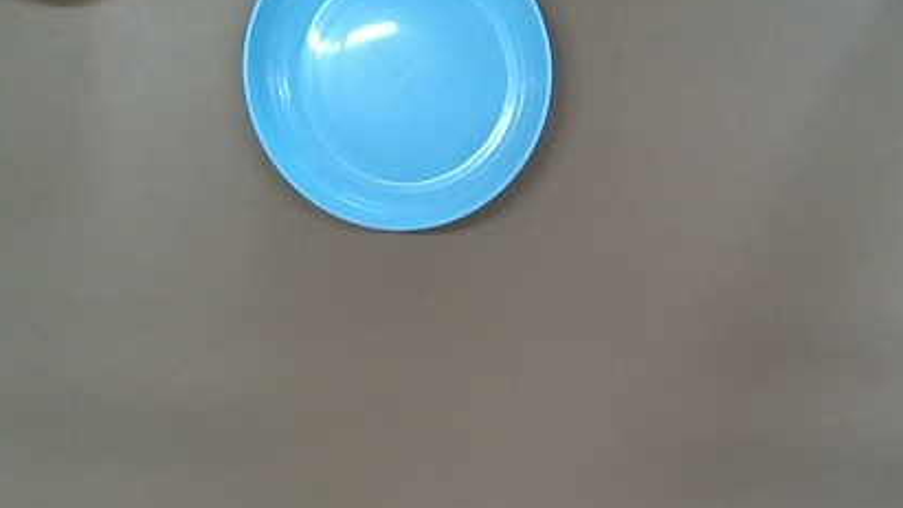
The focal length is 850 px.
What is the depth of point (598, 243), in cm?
58.0
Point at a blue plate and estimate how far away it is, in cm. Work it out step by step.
Location: (400, 69)
Endpoints: (242, 71), (552, 71)
Apparent span = 552 - 242 = 310 px
Actual span ≈ 20.1 cm
Depth = focal length × actual span / apparent span = 850 × 20.1 / 310 = 55.1 cm
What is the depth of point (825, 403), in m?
0.594
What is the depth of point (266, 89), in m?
0.557
